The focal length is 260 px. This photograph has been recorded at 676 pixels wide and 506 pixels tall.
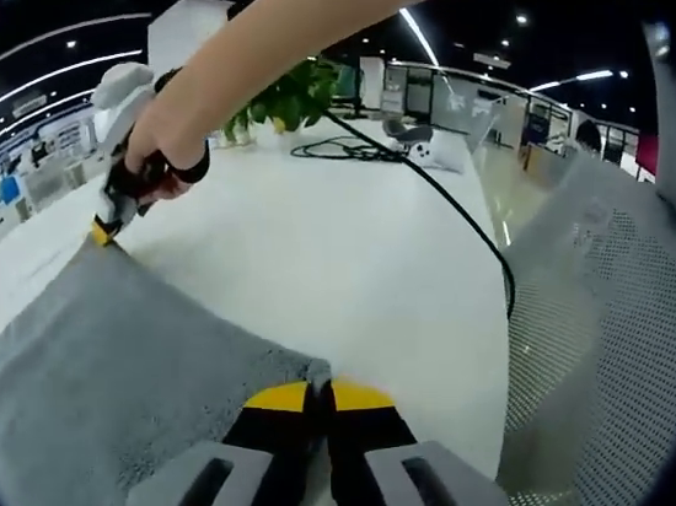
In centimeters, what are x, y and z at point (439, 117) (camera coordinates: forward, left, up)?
(551.9, -254.5, 340.3)

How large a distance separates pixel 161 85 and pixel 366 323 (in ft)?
0.870

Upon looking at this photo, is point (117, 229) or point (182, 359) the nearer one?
point (182, 359)

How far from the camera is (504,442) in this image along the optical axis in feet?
0.331

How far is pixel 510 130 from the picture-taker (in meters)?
4.720

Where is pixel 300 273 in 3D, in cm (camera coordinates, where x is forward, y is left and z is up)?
(22.8, 3.3, -1.8)

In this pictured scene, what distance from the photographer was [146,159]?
0.553 ft

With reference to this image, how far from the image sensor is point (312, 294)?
0.207m

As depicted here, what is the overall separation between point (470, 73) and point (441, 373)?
703.8 cm

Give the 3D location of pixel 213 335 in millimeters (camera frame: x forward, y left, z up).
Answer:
(142, 77, -51)

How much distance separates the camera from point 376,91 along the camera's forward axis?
572.2 cm

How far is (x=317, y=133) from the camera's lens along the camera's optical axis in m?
0.920

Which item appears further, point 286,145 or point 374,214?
point 286,145

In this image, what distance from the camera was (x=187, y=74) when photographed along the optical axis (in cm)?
11.2

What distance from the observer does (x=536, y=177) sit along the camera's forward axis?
390.5 cm

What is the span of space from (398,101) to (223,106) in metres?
7.006

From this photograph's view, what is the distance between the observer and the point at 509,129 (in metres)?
4.740

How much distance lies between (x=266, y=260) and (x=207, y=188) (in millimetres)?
271

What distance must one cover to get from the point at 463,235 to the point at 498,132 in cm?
676.9

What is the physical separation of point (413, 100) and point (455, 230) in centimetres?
667.6

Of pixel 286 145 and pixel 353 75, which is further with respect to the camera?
pixel 353 75

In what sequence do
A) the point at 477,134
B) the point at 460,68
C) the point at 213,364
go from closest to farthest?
the point at 213,364
the point at 460,68
the point at 477,134

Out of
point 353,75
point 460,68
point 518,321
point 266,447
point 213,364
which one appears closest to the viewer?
point 266,447
